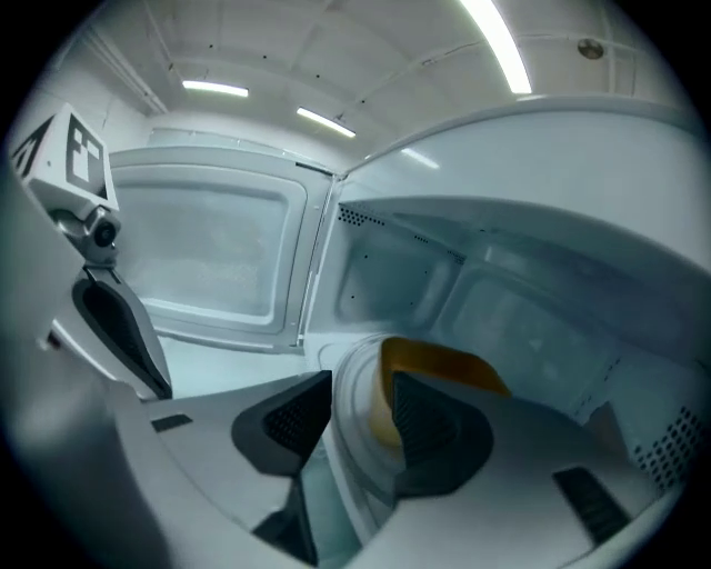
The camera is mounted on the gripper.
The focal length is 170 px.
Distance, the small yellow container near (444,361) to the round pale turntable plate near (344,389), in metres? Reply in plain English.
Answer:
The small yellow container near (444,361) and the round pale turntable plate near (344,389) sit about 0.139m from each other.
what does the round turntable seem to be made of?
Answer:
probably glass
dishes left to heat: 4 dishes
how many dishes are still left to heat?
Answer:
4 dishes
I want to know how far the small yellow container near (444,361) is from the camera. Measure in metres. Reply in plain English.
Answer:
From the lens, the small yellow container near (444,361) is about 0.204m away.
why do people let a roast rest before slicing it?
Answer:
resting lets the juices settle back into the meat so it stays moist when cut.
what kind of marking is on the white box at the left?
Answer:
it has a black and white square tag printed on it, like a fiducial marker.
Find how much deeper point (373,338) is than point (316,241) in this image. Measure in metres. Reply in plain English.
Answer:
From the camera, point (373,338) is more distant than point (316,241) by 0.075m.
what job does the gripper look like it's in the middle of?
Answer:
moving a container in or out of a microwave
